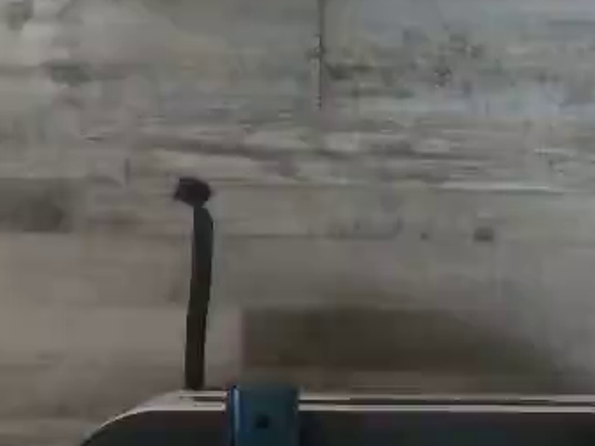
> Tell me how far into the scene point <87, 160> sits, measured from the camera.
1013 millimeters
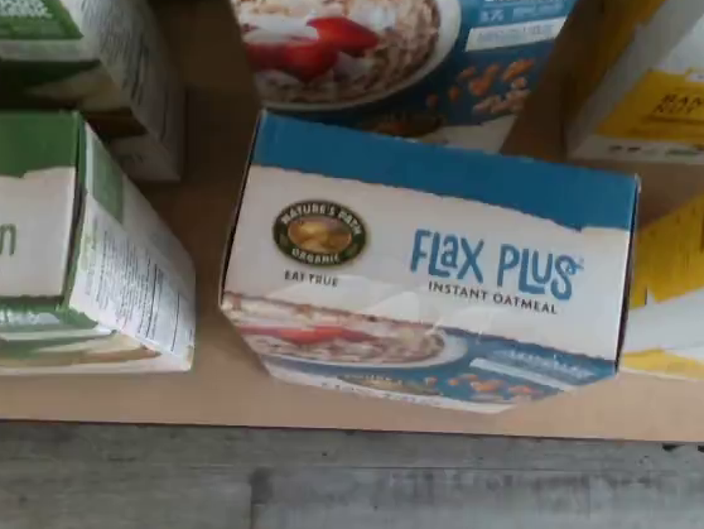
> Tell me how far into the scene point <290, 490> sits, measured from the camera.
490 millimeters
